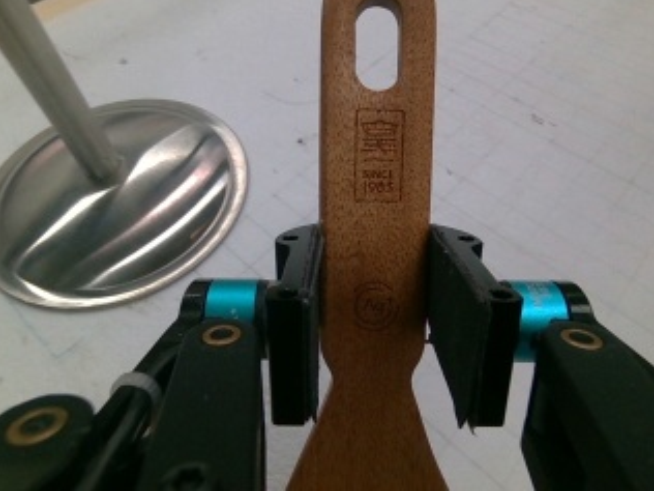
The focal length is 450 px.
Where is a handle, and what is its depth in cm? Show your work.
Location: (71, 112)
Edges: (32, 92), (64, 70)
Size in the image = √((64 - 32)² + (92 - 70)²) = 39 px
True size ≈ 1.6 cm
Depth = focal length × true size / size in the image = 450 × 1.6 / 39 = 18.5 cm
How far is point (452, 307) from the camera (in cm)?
8.1
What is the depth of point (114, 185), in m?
0.243
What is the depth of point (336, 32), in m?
0.089
